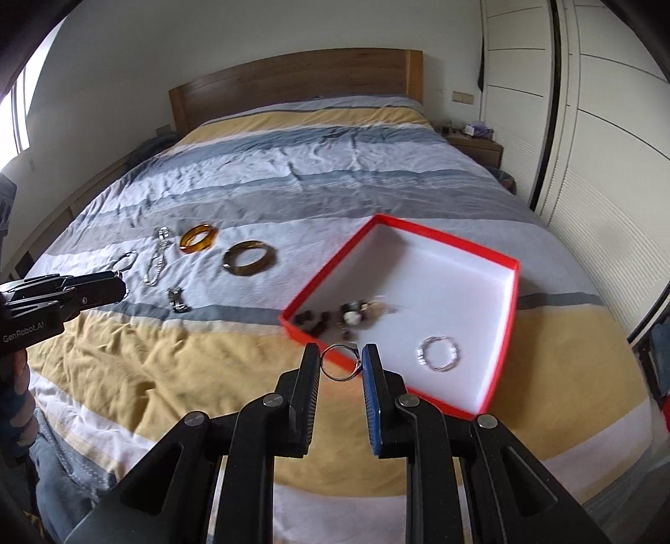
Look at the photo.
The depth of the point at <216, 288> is 32.3 centimetres.
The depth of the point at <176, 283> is 34.0 centimetres.
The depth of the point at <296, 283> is 32.0 centimetres.
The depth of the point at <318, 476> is 16.5 centimetres.
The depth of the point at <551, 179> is 90.7 centimetres.
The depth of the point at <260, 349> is 25.8 centimetres.
